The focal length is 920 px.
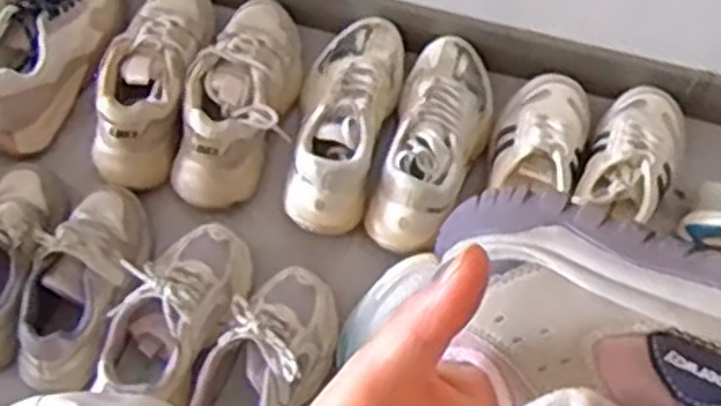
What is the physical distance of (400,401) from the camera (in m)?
0.285

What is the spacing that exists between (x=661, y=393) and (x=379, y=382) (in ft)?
0.287

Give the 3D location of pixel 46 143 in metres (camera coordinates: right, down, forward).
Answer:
(-0.339, -0.064, 0.970)

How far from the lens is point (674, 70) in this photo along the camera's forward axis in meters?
1.048

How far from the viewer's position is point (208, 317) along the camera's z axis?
849mm

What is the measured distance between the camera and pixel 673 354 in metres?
0.289

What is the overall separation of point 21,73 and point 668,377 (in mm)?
810

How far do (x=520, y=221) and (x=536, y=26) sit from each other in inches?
29.38

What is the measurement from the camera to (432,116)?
3.068 feet

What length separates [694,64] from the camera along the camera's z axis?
1.044 m

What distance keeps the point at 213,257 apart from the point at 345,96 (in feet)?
0.716

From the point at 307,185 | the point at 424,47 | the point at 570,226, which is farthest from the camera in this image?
the point at 424,47

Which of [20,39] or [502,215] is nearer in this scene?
[502,215]

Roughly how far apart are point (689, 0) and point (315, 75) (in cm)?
39.9

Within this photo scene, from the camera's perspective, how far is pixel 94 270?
2.720 feet

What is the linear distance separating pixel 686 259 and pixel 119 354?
62.9cm

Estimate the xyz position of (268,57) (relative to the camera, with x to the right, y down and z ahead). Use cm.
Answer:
(-9.8, -15.4, 97.6)

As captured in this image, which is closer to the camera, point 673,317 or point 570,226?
point 673,317

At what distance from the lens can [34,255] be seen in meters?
0.838

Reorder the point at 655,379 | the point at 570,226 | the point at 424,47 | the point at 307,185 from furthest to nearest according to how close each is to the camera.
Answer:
1. the point at 424,47
2. the point at 307,185
3. the point at 570,226
4. the point at 655,379

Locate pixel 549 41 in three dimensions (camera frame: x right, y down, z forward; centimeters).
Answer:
(21.3, -18.2, 105.9)

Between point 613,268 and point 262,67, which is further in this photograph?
point 262,67

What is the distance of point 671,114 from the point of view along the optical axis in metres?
1.034
